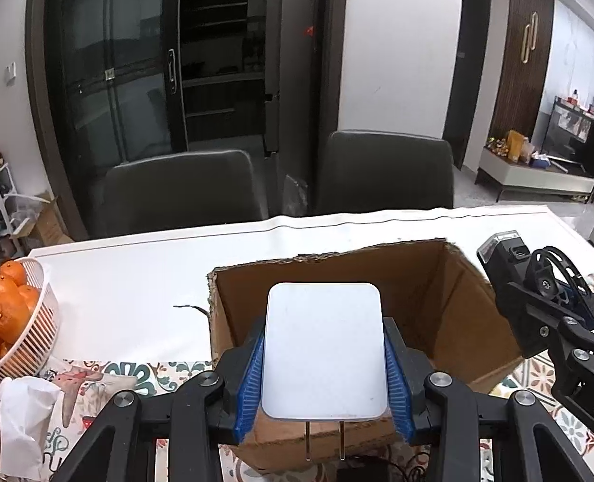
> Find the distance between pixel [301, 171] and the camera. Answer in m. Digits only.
1.651
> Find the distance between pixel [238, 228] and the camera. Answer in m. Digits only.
0.549
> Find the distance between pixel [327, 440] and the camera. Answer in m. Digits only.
0.140
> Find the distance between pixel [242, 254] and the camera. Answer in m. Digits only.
0.491
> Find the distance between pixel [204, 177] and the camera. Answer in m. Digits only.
0.583
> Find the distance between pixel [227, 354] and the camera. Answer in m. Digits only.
0.092
